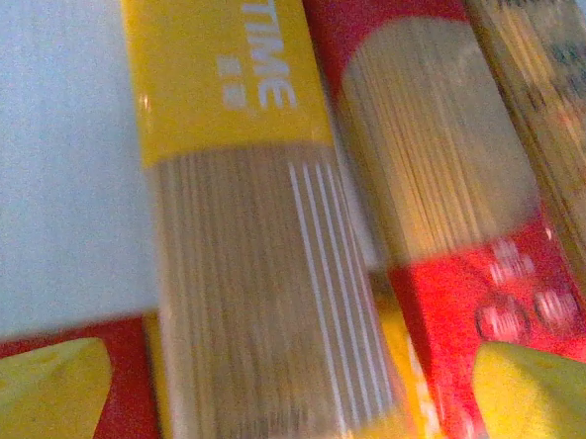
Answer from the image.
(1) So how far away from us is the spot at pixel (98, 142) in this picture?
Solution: Roughly 16.0 centimeters.
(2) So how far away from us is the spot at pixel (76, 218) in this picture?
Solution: Roughly 15.0 centimeters.
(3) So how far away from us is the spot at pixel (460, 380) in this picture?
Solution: Roughly 15.4 centimeters.
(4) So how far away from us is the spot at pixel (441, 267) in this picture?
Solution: Roughly 16.0 centimeters.
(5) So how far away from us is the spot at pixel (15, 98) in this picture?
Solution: Roughly 15.6 centimeters.
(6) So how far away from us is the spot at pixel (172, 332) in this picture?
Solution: Roughly 13.1 centimeters.
